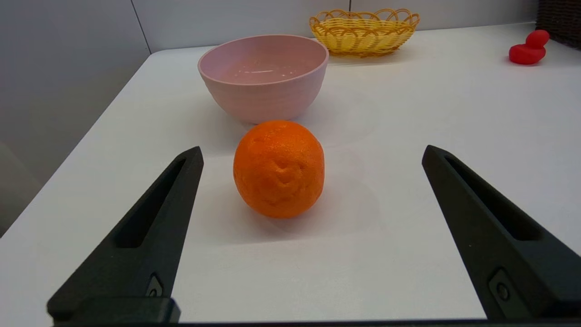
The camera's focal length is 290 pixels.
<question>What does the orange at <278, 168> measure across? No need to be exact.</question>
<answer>7 centimetres</answer>
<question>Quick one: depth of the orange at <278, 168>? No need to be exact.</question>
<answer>21 centimetres</answer>
